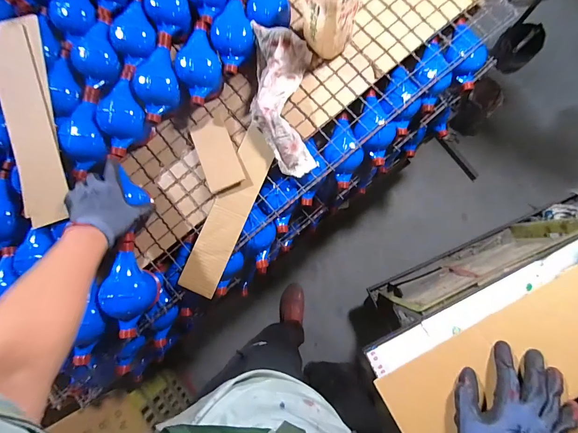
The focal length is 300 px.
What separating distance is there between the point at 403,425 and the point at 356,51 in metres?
0.668

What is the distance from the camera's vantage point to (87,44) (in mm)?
570

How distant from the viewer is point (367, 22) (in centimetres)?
62.7

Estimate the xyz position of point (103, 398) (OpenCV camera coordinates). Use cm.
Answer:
(-44.8, 44.1, 73.3)

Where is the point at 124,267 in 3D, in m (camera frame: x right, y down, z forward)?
(-0.292, 0.091, 0.537)

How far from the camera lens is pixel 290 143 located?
57.1 centimetres

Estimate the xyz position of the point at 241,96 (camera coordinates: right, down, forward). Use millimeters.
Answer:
(-99, -251, 634)

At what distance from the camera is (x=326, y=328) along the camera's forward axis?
1243 millimetres

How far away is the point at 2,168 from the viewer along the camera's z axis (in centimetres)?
57.1

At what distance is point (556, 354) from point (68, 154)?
33.08 inches

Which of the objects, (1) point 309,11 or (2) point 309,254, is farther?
(2) point 309,254

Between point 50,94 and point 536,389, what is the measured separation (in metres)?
0.886

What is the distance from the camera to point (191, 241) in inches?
24.36

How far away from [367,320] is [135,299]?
0.862 m

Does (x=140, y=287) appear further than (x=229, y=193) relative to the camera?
No

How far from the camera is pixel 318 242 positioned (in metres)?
1.242

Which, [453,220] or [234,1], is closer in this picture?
[234,1]

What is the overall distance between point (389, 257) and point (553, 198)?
2.298 ft

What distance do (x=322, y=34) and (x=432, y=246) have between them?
957 mm

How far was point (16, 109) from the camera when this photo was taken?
0.541 metres

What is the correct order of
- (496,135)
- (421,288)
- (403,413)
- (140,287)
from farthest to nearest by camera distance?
(496,135) → (421,288) → (140,287) → (403,413)

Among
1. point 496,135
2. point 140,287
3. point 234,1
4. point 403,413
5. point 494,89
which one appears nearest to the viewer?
point 403,413

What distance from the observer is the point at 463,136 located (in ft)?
4.238
